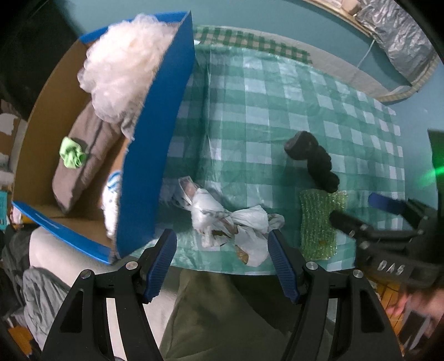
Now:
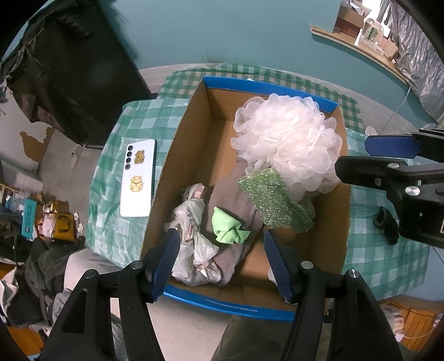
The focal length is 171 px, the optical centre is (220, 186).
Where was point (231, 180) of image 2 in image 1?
[83, 111]
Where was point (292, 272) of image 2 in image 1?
on the gripper
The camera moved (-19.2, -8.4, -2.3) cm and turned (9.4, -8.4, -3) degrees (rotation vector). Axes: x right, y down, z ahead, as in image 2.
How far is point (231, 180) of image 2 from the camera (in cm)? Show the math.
Match in image 1: (83, 111)
Lens distortion: too large to triangulate
Depth ≈ 24.9 cm
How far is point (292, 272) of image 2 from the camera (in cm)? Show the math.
Match in image 1: it moves with the camera, so can't triangulate
Depth ≈ 7.0 cm
